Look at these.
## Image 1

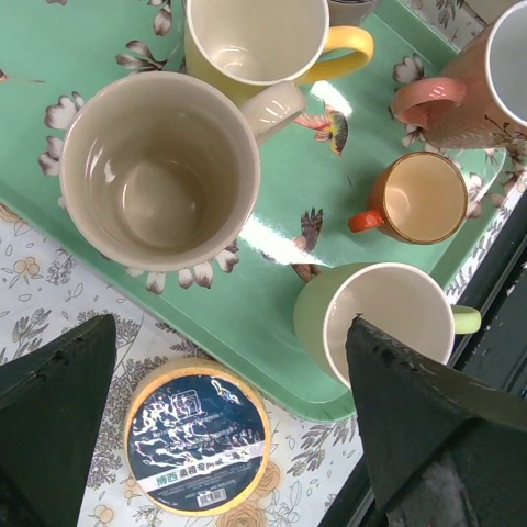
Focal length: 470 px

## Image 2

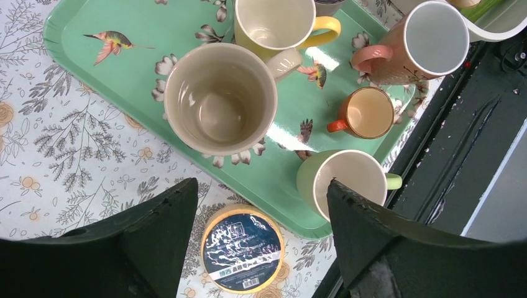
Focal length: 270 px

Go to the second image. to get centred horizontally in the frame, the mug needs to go left.
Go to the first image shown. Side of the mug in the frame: left.
